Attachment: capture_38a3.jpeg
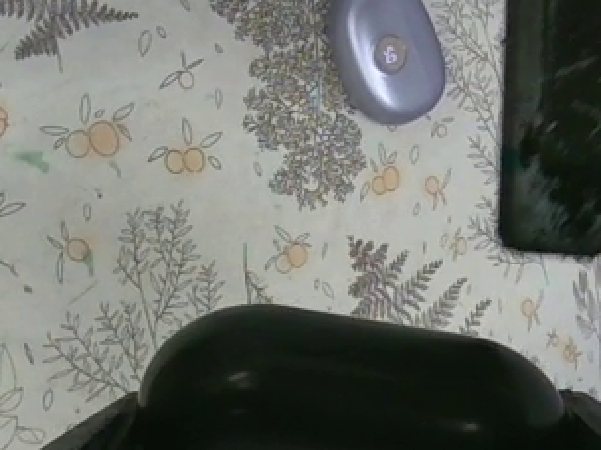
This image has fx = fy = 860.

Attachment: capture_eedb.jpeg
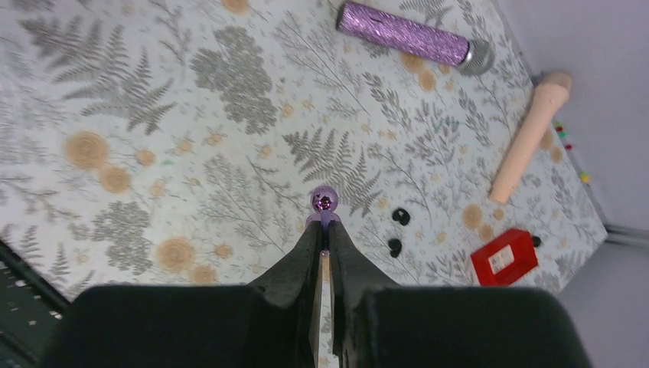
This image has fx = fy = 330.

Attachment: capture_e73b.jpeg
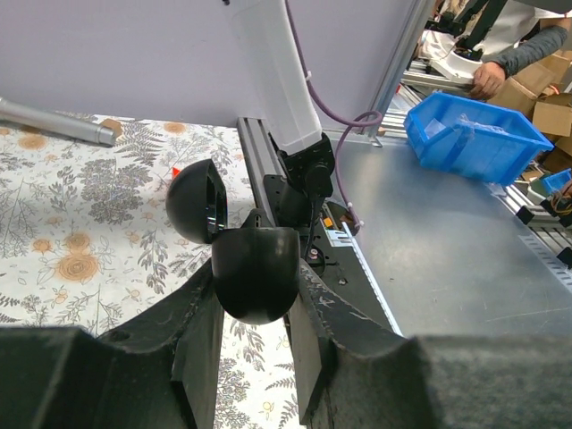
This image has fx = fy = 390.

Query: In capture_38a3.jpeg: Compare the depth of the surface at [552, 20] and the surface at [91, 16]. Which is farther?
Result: the surface at [91, 16]
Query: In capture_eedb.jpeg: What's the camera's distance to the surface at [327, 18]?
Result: 431 mm
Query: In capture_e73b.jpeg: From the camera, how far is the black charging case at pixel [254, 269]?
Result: 95 mm
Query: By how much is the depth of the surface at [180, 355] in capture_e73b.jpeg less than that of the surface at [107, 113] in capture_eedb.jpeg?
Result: 288 mm
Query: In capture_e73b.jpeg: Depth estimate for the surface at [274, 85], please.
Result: 401 mm
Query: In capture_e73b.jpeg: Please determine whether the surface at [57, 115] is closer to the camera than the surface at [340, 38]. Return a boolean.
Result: true
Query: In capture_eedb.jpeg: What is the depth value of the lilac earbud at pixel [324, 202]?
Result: 161 mm
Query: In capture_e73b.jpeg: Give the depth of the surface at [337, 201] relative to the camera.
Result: 656 mm
